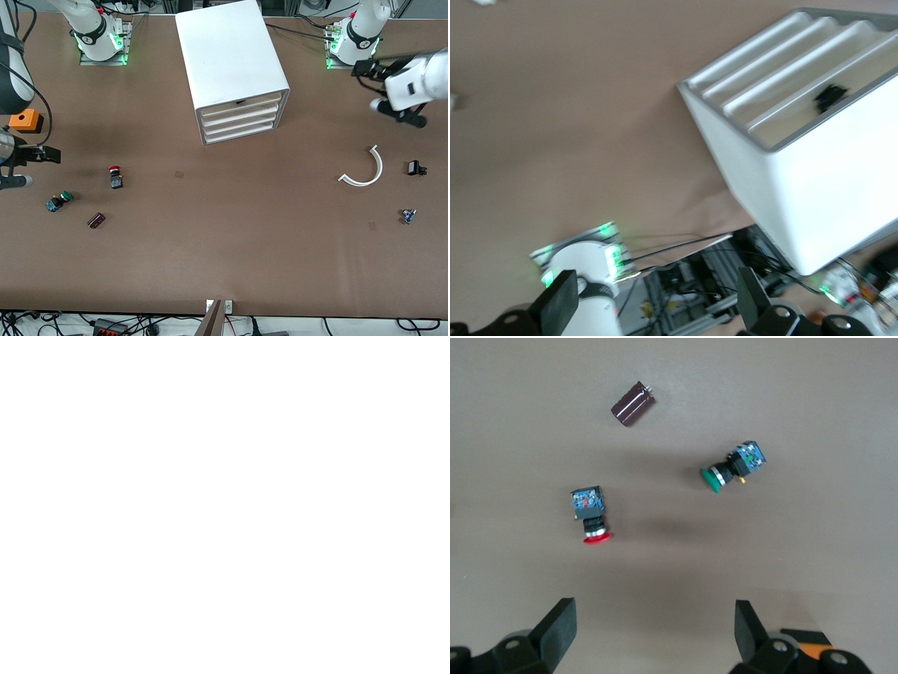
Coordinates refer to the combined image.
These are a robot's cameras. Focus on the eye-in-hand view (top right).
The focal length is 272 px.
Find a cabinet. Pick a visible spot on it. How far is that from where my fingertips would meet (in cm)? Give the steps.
Where the fingertips would meet: at (659, 273), depth ~ 16.4 cm
Cabinet: at (814, 161), depth ~ 32.4 cm
Forward = object depth - fingertip depth = 32.4 - 16.4 = 16.0 cm
Right of the fingertips ~ 17.6 cm
Down from the fingertips ~ -7.4 cm
Straight-line distance = sqrt(forward**2 + right**2 + down**2) = sqrt(16.0**2 + 17.6**2 + (-7.4)**2) = 24.9 cm
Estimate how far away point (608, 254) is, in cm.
66.9
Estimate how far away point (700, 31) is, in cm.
47.9
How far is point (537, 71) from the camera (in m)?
0.42
